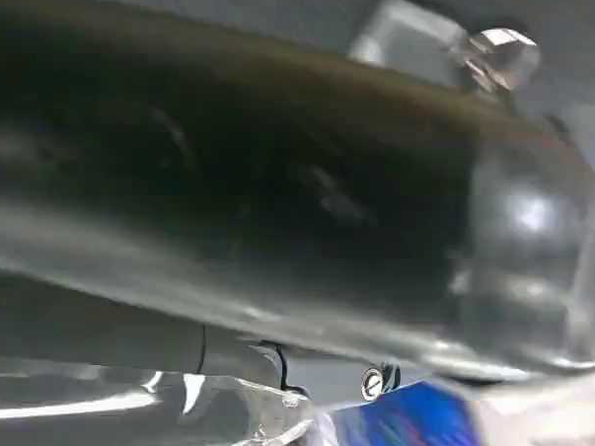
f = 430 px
Give me the depth of the spot at pixel (548, 29).

about 136 cm

Give me the depth of the spot at pixel (416, 41).

about 126 cm

Give me the depth of the spot at pixel (472, 35).

about 134 cm

Give me the depth of the spot at pixel (429, 44).

about 128 cm

Give me the depth of the spot at pixel (502, 38).

about 136 cm

Measure the straight-line distance from the spot at pixel (548, 29) to the spot at pixel (472, 35).

about 27 cm

